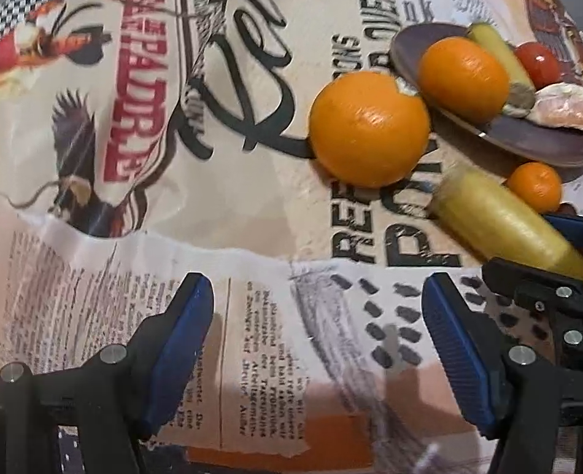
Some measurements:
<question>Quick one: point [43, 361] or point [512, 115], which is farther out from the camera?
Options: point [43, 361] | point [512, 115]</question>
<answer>point [512, 115]</answer>
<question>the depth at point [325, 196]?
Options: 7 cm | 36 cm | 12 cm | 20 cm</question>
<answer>20 cm</answer>
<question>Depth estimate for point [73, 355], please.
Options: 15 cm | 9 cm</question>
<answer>15 cm</answer>
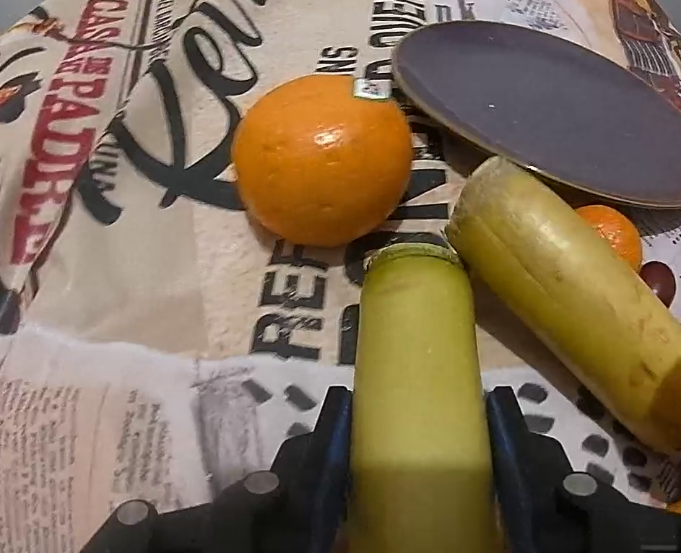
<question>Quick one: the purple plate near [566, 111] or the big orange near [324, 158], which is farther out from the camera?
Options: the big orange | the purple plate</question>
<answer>the purple plate</answer>
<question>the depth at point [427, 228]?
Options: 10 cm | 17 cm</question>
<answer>17 cm</answer>
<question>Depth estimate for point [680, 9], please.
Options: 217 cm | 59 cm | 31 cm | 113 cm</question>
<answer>113 cm</answer>
